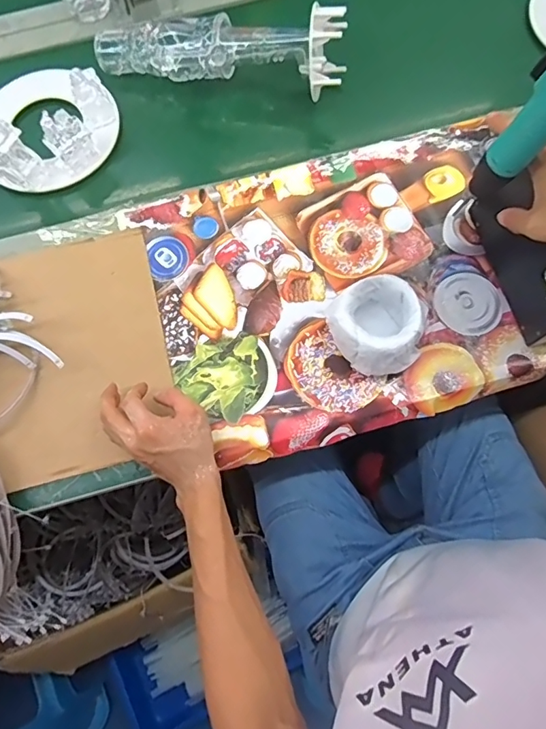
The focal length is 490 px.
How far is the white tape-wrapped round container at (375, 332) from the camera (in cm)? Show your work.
Opposite edges: (377, 275), (377, 376)
Physical size: about 11.1 cm
Size in the image = 376 - 275 = 101 px
Distance from the camera = focal length * physical size / size in the image = 490 * 11.1 / 101 = 53.9 cm
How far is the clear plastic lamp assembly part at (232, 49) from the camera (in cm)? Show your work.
Opposite edges: (95, 59), (346, 67)
Physical size: about 33.1 cm
Size in the image = sqrt((346 - 95)^2 + (67 - 59)^2) = 251 px
Distance from the camera = focal length * physical size / size in the image = 490 * 33.1 / 251 = 64.6 cm
